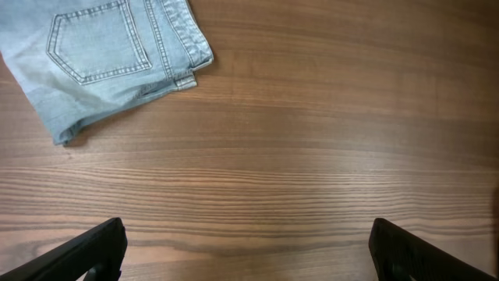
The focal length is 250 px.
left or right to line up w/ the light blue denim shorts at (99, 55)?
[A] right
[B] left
[B] left
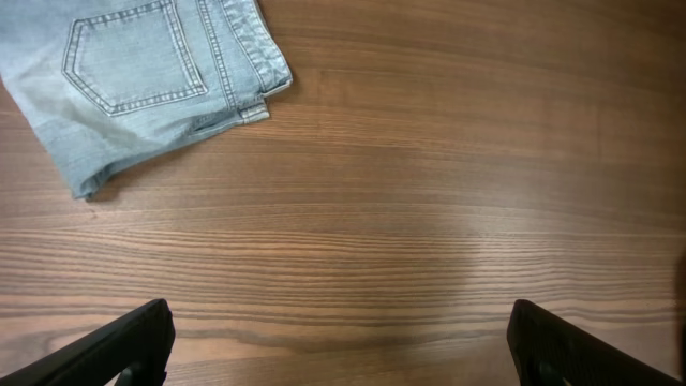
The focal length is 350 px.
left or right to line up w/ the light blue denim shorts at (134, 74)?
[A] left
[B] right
[A] left
